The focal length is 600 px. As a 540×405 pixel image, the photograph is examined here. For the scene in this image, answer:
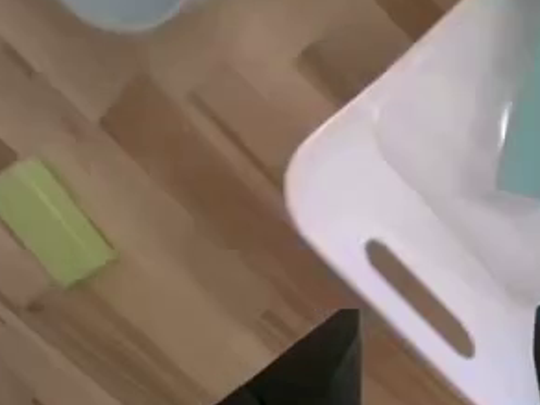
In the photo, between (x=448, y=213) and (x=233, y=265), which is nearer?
(x=448, y=213)

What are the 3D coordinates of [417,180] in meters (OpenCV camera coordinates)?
(0.064, -0.010, 0.255)

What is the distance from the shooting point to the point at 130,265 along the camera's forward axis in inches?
12.97

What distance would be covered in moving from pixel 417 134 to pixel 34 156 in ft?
0.621

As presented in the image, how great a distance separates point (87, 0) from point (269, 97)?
0.095m

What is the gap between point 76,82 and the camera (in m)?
0.298

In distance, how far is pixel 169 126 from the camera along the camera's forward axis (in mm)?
290

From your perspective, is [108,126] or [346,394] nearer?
[346,394]

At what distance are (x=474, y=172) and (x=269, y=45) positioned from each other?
0.102 metres

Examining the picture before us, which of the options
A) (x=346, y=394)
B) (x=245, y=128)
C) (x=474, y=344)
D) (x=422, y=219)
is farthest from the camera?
(x=245, y=128)

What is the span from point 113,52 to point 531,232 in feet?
0.655

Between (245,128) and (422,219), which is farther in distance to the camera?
(245,128)

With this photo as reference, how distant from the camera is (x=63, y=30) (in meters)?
0.290

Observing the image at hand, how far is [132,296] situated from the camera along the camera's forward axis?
338mm

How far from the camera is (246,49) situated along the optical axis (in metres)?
0.263

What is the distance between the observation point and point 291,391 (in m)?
0.073

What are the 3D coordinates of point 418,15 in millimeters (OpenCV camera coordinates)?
(59, -74, 232)

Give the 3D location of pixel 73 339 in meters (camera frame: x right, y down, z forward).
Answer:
(-0.108, 0.078, 0.364)

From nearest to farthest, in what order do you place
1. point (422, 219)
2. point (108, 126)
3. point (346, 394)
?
point (346, 394) → point (422, 219) → point (108, 126)

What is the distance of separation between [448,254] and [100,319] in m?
0.199

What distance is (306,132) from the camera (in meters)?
0.268

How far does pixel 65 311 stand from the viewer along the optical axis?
35.7 centimetres

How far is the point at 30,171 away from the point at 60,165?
0.52 inches
